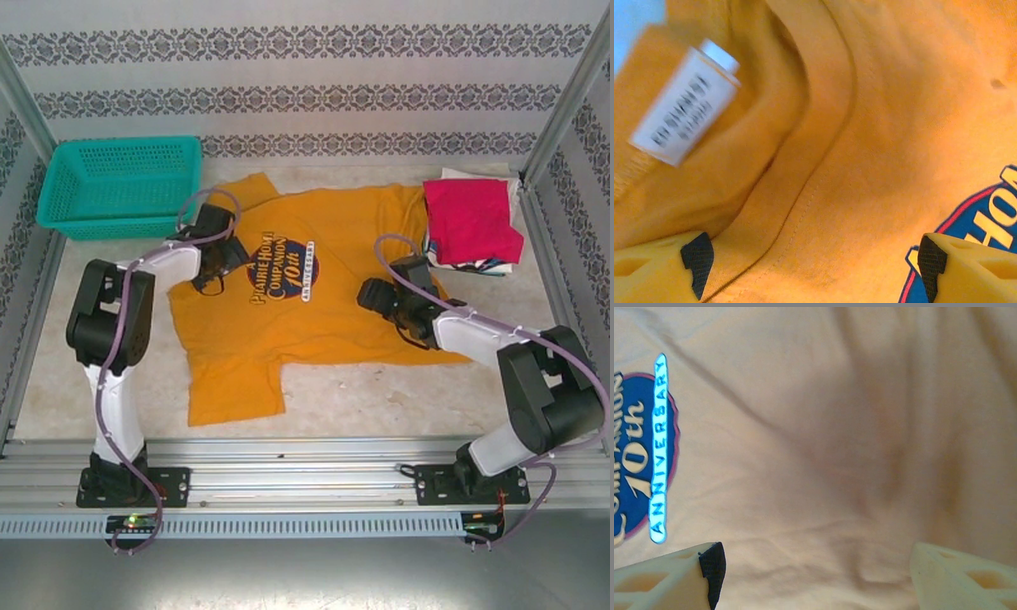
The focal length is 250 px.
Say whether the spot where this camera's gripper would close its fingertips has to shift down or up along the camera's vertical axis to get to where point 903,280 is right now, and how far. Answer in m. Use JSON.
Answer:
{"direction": "down", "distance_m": 0.027}

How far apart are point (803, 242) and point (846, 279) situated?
0.088 ft

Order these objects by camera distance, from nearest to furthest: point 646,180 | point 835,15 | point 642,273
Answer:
point 642,273 → point 646,180 → point 835,15

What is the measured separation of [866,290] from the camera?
113 mm

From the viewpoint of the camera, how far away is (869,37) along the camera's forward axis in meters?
0.11

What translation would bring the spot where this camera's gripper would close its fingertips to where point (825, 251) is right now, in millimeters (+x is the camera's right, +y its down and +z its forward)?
(5, 8, 12)

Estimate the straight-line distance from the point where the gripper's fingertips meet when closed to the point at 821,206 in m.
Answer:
0.02

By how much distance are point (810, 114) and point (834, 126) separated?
13 mm

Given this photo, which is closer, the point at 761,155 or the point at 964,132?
the point at 761,155

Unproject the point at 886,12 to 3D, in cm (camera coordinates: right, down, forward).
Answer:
(3.4, -6.4, 11.3)

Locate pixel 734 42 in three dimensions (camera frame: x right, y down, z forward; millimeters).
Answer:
(-29, -42, 93)

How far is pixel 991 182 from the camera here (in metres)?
0.13

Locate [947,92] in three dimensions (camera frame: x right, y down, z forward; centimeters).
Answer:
(6.6, -2.9, 11.9)

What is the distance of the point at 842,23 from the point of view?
0.10 meters

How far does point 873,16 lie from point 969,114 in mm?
70

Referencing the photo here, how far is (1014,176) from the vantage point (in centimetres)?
13.6

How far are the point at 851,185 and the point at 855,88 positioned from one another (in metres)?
0.04

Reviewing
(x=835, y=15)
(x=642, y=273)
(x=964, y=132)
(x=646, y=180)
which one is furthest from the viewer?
(x=964, y=132)

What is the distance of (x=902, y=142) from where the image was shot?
4.55 inches

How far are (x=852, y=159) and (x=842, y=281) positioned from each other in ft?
0.18

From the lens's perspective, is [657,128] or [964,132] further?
[964,132]

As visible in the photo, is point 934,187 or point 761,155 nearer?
point 761,155

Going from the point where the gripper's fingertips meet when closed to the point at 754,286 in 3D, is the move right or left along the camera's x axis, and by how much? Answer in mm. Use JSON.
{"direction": "left", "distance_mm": 23}

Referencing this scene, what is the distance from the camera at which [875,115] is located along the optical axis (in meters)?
0.11

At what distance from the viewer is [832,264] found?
106 millimetres

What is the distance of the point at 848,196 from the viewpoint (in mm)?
110
